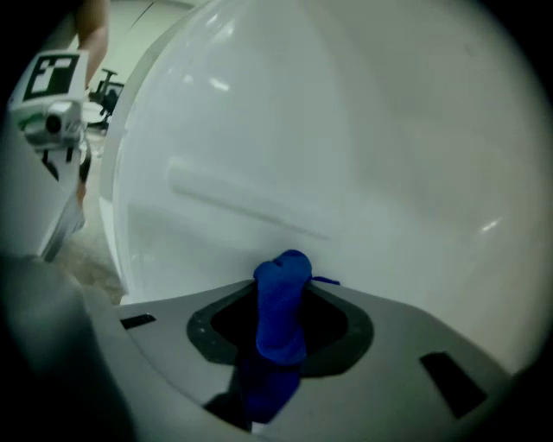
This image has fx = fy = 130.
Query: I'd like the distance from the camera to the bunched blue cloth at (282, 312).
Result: about 0.092 m
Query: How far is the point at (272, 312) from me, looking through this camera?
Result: about 0.092 m
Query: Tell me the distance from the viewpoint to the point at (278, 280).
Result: about 0.096 m
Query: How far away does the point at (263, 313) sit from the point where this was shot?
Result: about 0.093 m
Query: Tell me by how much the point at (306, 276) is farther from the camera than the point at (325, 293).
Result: about 0.022 m
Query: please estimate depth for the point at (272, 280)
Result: about 0.096 m
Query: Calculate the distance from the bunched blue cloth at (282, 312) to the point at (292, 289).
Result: about 0.022 m
